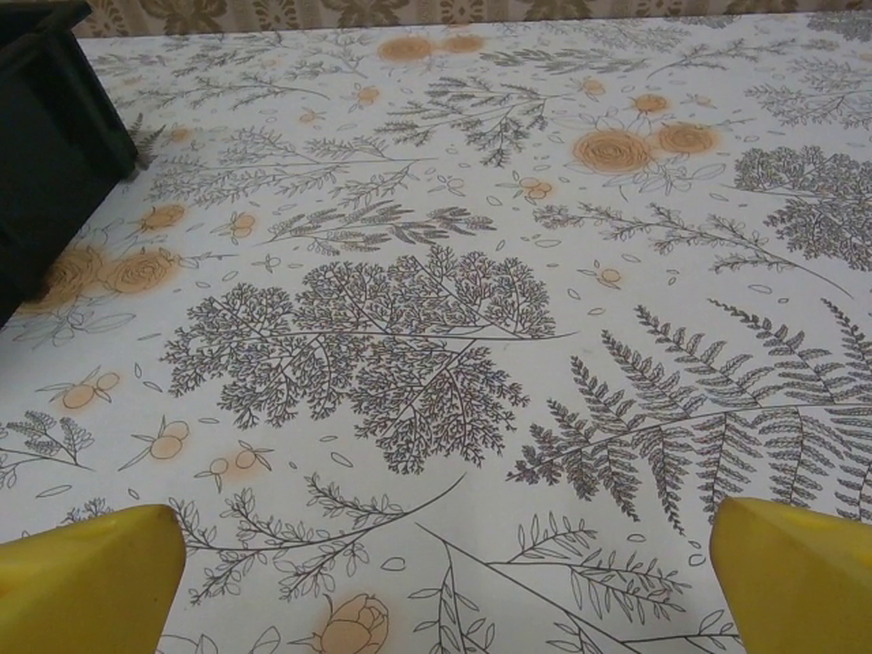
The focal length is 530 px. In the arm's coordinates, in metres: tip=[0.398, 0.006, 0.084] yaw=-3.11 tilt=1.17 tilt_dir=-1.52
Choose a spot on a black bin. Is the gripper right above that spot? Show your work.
Black bin: at (68, 149)
Spot straight below the gripper: (461, 624)
Offset right in the image ≈ -0.180 m
Offset up in the image ≈ 0.201 m
Image right, in the arm's axes = (cos(yaw), sin(yaw)) = (cos(-3.11), sin(-3.11)) = (-1.000, -0.032)
Image up, in the arm's axes = (-sin(yaw), cos(yaw)) = (0.032, -1.000)
Move = offset right × image right + offset up × image up = -0.180 × (-1.000, -0.032) + 0.201 × (0.032, -1.000) = (0.186, -0.195) m
New position = tip + move = (0.398, 0.006) + (0.186, -0.195) = (0.584, -0.189) m
Length of the move = √(0.186² + (-0.195)²) = 0.269 m
Lined up (within 0.02 m)? 0.269 ≥ 0.02, so no
